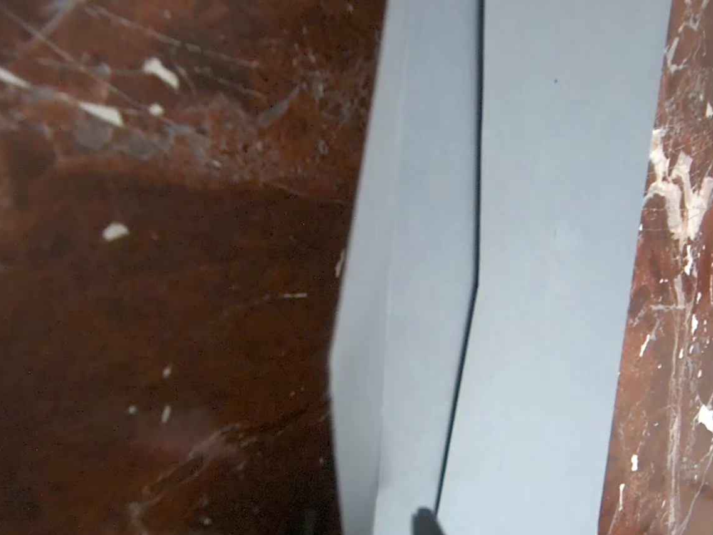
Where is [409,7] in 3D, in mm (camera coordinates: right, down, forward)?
(12, -53, 95)

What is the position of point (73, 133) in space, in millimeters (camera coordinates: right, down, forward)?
(-43, -19, 67)

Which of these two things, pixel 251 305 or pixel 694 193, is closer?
pixel 251 305

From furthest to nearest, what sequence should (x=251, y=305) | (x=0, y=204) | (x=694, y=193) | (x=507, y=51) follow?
(x=694, y=193)
(x=507, y=51)
(x=251, y=305)
(x=0, y=204)

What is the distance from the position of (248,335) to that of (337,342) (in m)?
0.020

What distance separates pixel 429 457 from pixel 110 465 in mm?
77

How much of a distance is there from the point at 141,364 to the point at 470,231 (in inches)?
3.21

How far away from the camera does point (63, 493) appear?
0.230ft

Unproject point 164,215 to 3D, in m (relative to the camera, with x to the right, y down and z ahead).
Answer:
(-0.033, -0.008, 0.074)

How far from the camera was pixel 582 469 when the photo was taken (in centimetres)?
15.5

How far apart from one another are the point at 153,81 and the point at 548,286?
0.382 feet

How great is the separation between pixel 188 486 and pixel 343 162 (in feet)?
0.224

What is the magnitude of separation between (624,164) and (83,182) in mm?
158

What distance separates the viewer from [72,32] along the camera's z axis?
0.066m

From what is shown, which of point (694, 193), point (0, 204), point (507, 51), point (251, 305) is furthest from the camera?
point (694, 193)

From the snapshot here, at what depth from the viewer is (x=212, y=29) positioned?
76 mm

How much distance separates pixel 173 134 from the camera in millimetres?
74

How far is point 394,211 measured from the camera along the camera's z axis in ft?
0.324

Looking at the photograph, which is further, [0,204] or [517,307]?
[517,307]

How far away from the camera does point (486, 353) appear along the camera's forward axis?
0.395 feet

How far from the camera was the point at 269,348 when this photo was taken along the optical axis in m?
0.087

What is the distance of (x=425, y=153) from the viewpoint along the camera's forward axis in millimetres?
102
